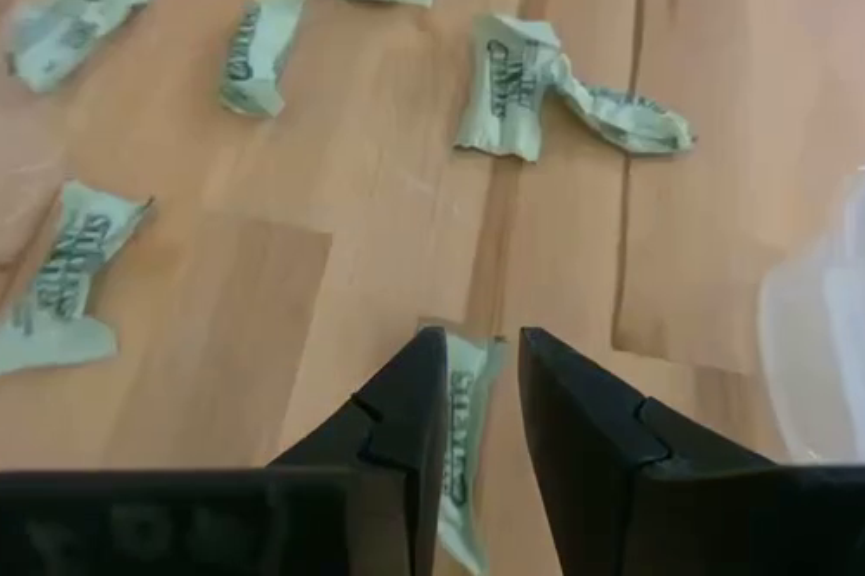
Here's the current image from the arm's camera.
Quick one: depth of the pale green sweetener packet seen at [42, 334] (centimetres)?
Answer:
15.3 cm.
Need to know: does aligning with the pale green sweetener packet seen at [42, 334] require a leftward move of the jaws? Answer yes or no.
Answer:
Yes.
